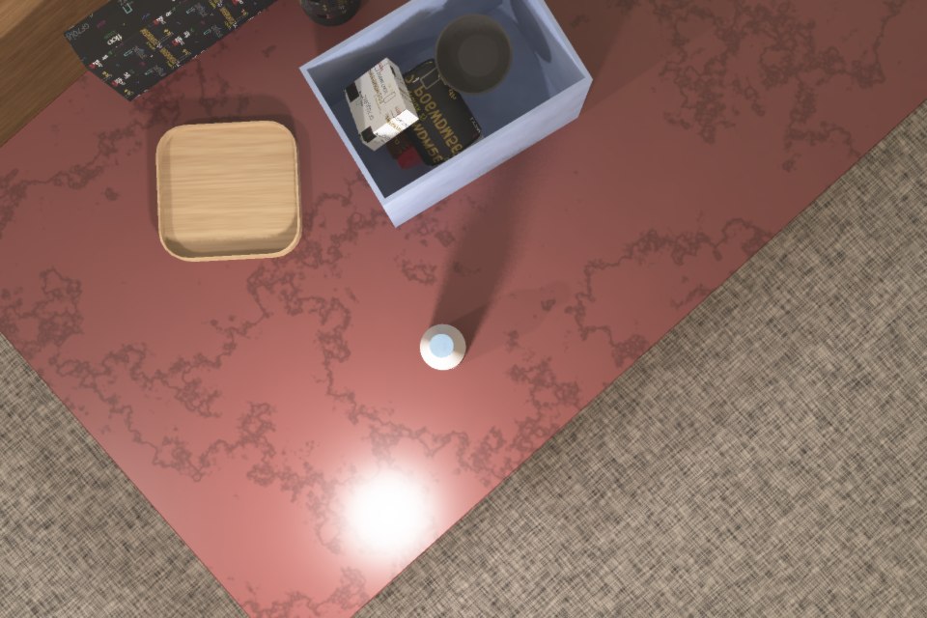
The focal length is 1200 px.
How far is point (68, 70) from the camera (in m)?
2.025
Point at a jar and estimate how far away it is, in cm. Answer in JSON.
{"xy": [438, 117], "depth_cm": 153.3}
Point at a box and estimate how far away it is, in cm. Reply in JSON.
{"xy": [380, 104], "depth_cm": 149.1}
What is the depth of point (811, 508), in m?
2.444
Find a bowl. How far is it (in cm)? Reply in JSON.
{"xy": [473, 54], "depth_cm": 154.8}
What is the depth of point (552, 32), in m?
1.494
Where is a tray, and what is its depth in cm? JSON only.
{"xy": [229, 191], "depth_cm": 168.5}
